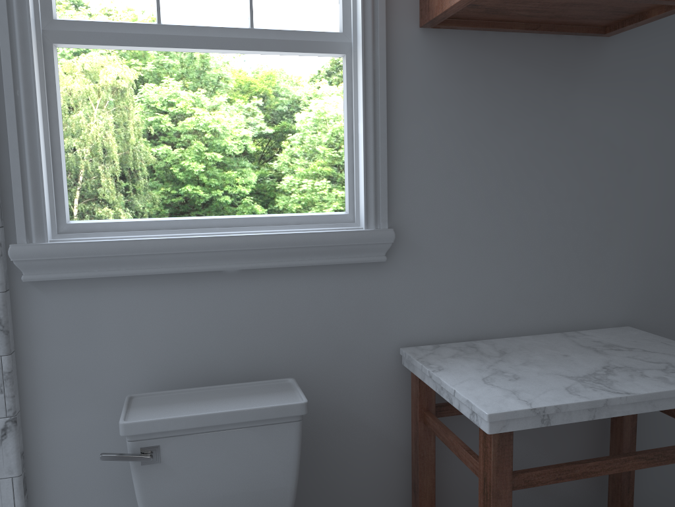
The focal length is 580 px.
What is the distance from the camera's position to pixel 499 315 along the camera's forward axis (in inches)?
73.7

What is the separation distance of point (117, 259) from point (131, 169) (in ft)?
41.2

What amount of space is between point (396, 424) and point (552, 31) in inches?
51.0

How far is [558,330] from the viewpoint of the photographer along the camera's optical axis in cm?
193

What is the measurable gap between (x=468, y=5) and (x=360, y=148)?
475 mm

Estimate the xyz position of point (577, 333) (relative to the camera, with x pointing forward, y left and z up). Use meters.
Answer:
(1.90, -0.78, -0.26)

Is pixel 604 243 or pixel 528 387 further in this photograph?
pixel 604 243

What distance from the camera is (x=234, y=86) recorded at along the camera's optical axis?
1383 centimetres

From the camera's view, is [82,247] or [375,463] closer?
[82,247]

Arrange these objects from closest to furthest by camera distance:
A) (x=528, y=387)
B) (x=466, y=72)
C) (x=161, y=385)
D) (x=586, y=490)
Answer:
(x=528, y=387), (x=161, y=385), (x=466, y=72), (x=586, y=490)

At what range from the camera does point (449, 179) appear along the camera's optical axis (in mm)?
1776

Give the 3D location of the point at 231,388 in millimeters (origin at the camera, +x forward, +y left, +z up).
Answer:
(1580, 286, -364)

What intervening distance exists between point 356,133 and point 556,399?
2.95 feet

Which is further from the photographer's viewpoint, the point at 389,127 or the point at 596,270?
the point at 596,270

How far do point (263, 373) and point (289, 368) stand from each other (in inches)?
3.1

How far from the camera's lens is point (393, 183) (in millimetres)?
1733

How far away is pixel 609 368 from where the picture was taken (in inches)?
61.0

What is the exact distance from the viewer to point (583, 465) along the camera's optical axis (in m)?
1.39

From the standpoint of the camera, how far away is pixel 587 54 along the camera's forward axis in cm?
185

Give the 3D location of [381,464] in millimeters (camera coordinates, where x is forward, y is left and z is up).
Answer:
(1825, -139, -658)

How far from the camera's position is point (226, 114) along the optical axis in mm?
13775

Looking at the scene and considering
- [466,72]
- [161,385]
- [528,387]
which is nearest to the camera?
[528,387]

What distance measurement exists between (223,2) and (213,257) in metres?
13.9
